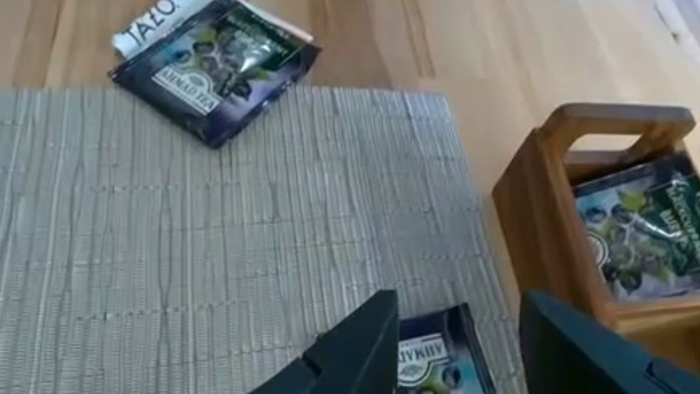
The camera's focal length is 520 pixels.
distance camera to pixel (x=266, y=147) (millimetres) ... 250
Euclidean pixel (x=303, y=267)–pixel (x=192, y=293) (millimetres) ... 43
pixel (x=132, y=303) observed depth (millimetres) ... 203
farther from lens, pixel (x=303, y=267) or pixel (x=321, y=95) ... pixel (x=321, y=95)
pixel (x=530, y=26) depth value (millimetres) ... 332
